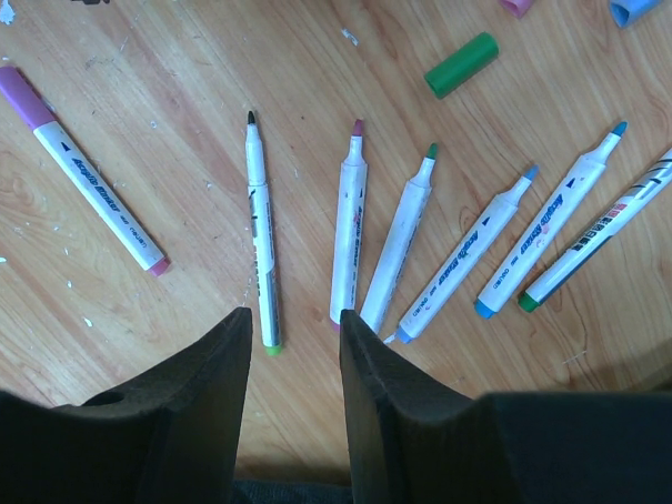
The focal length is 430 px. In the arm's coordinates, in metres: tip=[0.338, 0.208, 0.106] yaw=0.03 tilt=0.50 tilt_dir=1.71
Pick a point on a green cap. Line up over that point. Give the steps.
Green cap: pixel (480, 50)
Spot straight below the gripper: (310, 239)
Error right in the image ~ 0.073 m
Error up in the image ~ 0.091 m
Image right, in the arm's axes = (cos(yaw), sin(yaw)) = (cos(0.03), sin(0.03)) = (1.000, 0.030)
Image up, in the arm's axes = (-sin(yaw), cos(yaw)) = (-0.030, 1.000)
Move = error right * image right + error up * image up = 0.073 * (1.000, 0.030) + 0.091 * (-0.030, 1.000) = (0.070, 0.093) m
New position = tip + move = (0.338, 0.208) + (0.070, 0.093) = (0.408, 0.301) m
Length of the move = sqrt(0.070**2 + 0.093**2) = 0.116 m
Lined up to begin with (within 0.02 m)? 0.116 >= 0.02, so no
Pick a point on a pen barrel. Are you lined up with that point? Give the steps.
Pen barrel: pixel (53, 138)
Spot straight below the gripper: (310, 239)
Error right in the image ~ -0.126 m
Error up in the image ~ 0.053 m
Image right, in the arm's axes = (cos(yaw), sin(yaw)) = (cos(0.03), sin(0.03)) = (1.000, 0.030)
Image up, in the arm's axes = (-sin(yaw), cos(yaw)) = (-0.030, 1.000)
Move = error right * image right + error up * image up = -0.126 * (1.000, 0.030) + 0.053 * (-0.030, 1.000) = (-0.128, 0.049) m
New position = tip + move = (0.338, 0.208) + (-0.128, 0.049) = (0.210, 0.257) m
Length of the move = sqrt((-0.128)**2 + 0.049**2) = 0.137 m
Lined up (within 0.02 m)? 0.137 >= 0.02, so no
